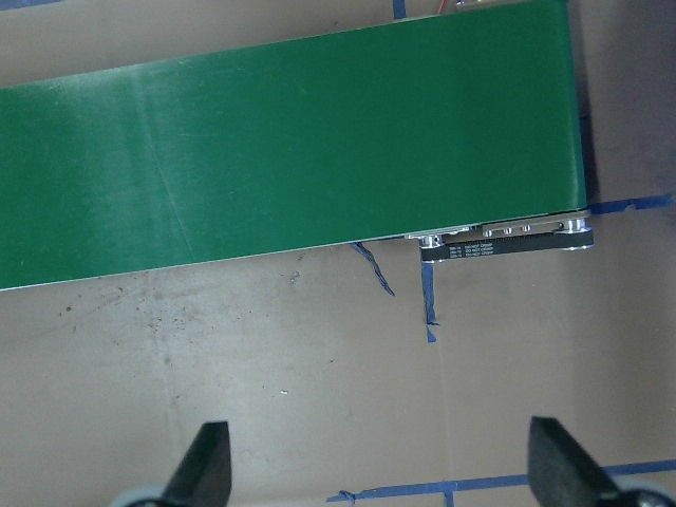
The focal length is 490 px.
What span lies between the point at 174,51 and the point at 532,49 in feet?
0.962

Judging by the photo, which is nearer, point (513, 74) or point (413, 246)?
point (513, 74)

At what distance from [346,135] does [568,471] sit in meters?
0.279

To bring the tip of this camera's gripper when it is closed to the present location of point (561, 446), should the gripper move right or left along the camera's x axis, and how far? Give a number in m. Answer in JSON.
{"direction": "right", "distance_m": 0.045}

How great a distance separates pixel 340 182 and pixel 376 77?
0.079 metres

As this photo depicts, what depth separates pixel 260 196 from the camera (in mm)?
362

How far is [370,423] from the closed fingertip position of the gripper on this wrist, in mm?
306

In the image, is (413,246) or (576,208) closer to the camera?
(576,208)

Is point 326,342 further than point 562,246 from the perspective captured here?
Yes

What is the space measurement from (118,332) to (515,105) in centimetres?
39.0

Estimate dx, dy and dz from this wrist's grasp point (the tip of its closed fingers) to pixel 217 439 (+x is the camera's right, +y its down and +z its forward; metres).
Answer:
(-0.045, -0.009, -0.028)

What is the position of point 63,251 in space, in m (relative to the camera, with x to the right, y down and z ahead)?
(-0.213, 0.001, 0.370)

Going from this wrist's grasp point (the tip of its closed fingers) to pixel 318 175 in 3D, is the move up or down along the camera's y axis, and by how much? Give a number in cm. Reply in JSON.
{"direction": "up", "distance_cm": 11.5}

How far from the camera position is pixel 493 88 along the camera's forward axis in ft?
1.143

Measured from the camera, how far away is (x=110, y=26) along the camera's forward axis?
42.4 cm

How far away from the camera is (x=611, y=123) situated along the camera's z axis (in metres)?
0.414

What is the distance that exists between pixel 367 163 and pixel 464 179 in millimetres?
71

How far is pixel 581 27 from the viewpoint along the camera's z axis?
1.336ft

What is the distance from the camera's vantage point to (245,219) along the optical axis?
362mm

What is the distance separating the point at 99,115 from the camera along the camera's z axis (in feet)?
1.188

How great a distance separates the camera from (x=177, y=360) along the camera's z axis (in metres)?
0.451

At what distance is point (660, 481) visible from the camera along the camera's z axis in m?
0.442

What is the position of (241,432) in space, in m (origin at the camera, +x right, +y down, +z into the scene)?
(-0.096, 0.170, 0.455)

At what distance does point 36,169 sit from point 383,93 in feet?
0.876

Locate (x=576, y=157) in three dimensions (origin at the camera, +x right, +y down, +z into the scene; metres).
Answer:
(0.166, -0.066, 0.350)
